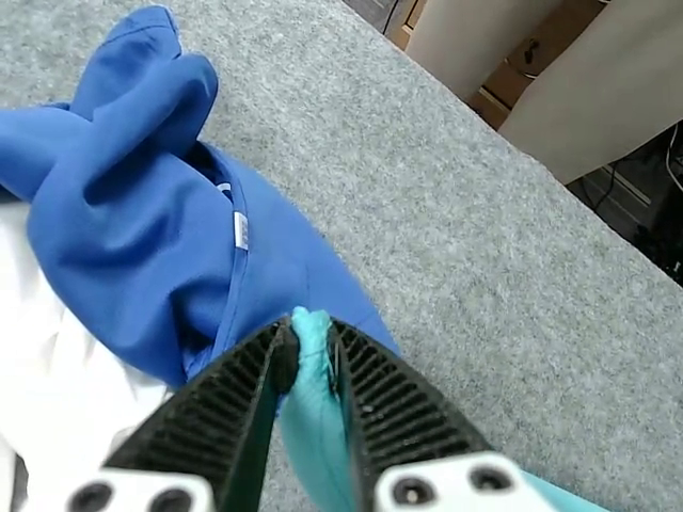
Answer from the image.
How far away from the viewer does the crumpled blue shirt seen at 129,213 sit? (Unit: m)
About 0.184 meters
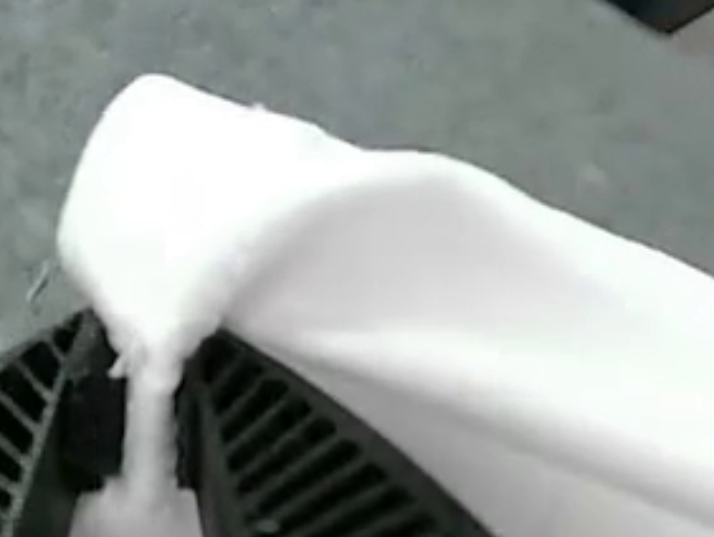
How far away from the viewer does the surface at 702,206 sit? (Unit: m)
About 0.535 meters
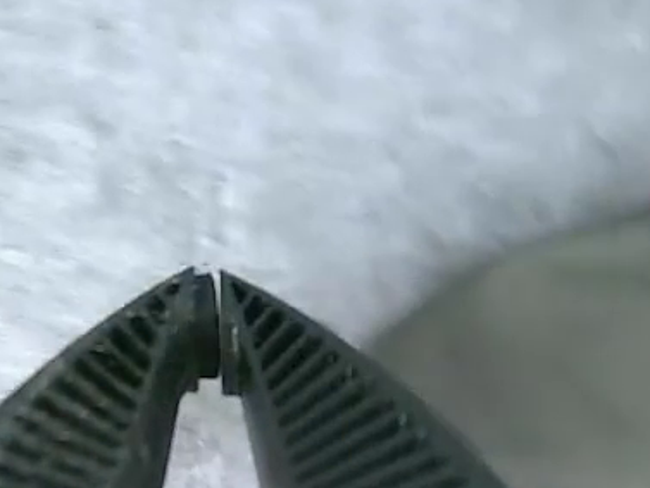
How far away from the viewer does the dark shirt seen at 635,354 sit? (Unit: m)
About 0.254 meters
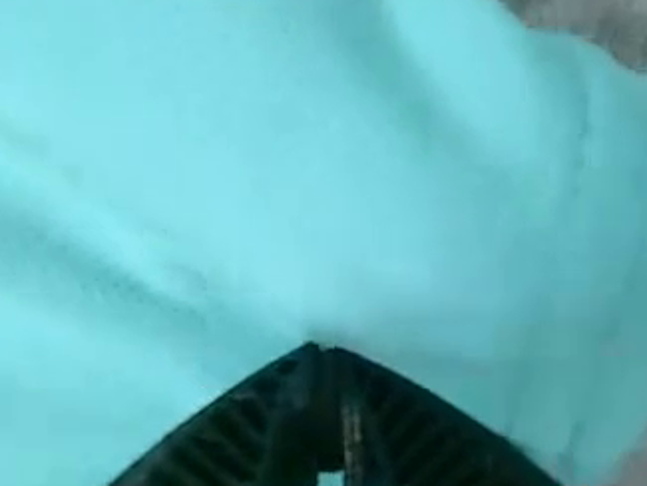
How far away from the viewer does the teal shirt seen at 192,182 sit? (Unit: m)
About 0.114 meters
